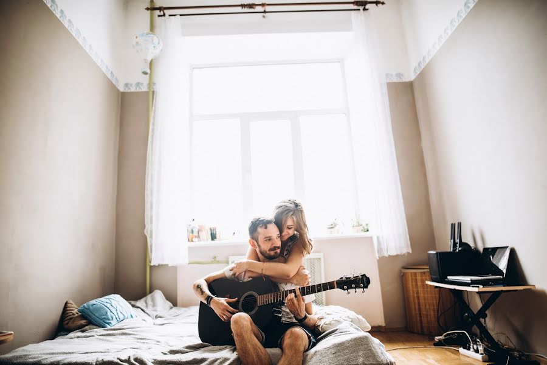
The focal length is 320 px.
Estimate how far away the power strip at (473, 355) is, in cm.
207.6
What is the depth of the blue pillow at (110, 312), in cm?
211.3
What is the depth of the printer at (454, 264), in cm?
232.0
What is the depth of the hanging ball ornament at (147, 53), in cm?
278.9
